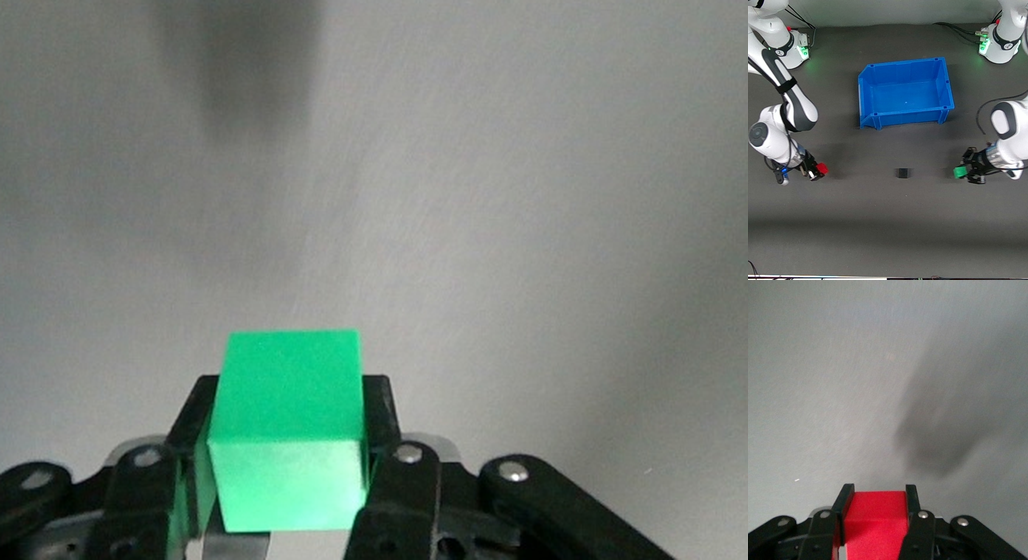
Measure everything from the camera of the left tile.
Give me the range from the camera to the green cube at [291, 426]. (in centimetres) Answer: Around 13.1 centimetres.
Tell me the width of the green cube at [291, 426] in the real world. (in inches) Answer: Around 1.3 inches.
